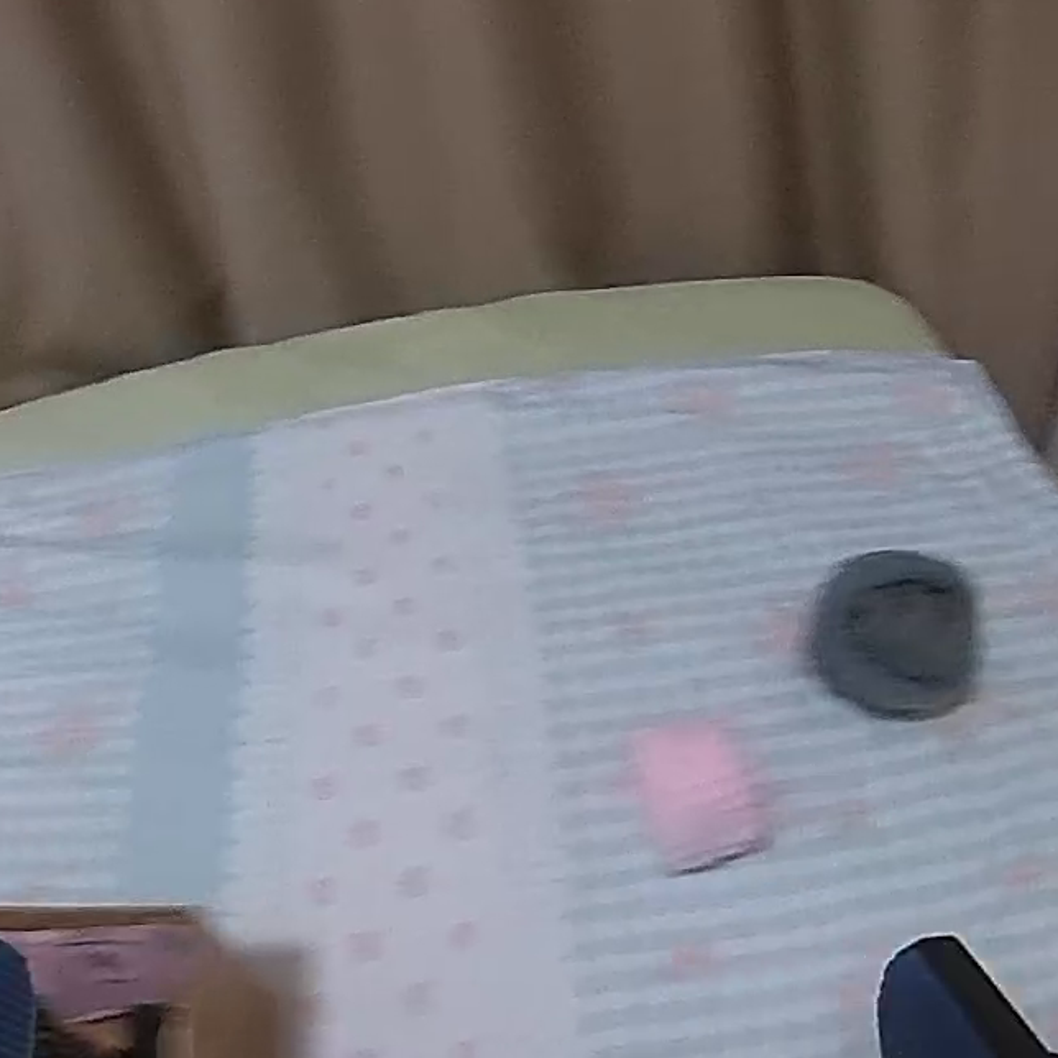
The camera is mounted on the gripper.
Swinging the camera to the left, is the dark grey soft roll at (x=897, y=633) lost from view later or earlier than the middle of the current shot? earlier
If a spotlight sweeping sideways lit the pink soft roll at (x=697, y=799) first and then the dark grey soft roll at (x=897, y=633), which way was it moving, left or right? right
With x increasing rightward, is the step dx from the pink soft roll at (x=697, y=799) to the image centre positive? no
